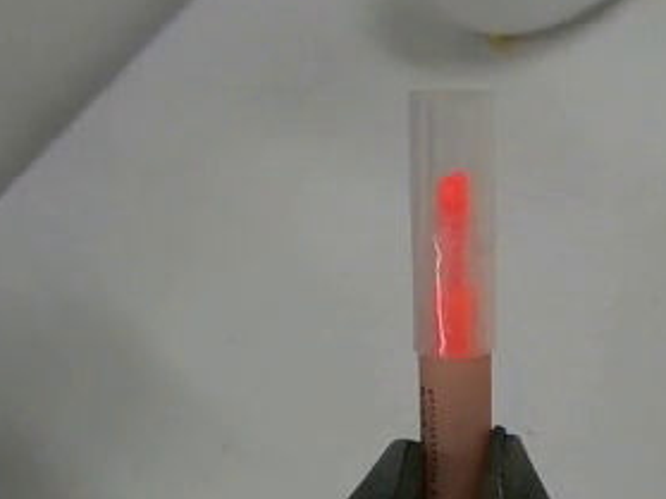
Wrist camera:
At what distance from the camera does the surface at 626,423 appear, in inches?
Approx. 14.8 inches
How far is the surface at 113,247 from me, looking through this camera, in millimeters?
Approx. 623 millimeters
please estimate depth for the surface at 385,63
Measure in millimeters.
Approx. 590 millimeters
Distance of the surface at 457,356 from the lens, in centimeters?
Approx. 13.8 centimeters
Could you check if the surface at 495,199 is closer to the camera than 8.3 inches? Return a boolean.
False
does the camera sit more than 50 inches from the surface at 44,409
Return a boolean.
False
